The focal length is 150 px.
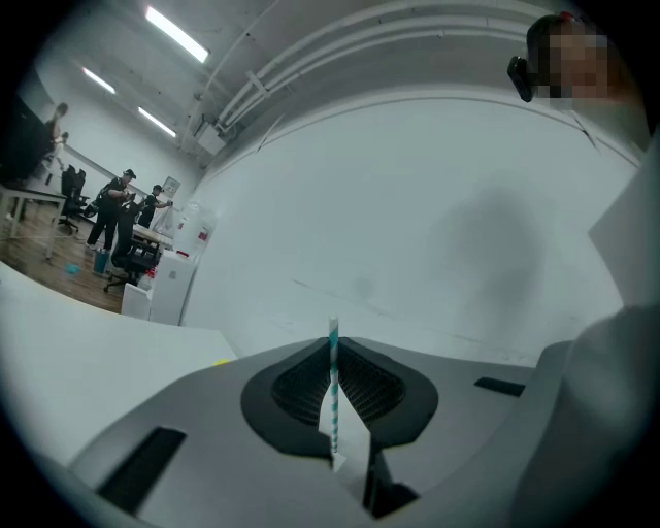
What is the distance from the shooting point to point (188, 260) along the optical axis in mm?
1006

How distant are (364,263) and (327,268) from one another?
115 mm

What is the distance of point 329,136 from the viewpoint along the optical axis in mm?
749

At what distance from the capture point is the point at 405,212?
0.405 m

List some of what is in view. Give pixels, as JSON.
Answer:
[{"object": "teal-and-white striped straw", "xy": [334, 398]}]

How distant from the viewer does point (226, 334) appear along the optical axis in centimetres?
61.0

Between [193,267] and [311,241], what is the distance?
1.176 meters

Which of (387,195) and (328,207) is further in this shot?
(328,207)

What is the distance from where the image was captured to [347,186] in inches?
21.55

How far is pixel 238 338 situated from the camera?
0.559 meters

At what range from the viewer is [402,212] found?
409mm

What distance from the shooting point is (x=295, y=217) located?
24.56 inches

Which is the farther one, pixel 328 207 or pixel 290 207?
pixel 290 207

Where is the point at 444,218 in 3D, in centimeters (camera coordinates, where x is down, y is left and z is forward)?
(-12.0, -30.0, 34.6)

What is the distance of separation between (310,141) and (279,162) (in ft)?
0.826

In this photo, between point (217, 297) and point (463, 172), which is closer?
point (463, 172)

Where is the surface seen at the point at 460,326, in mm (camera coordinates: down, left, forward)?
(134, -276, 260)

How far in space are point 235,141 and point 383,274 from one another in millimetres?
3831
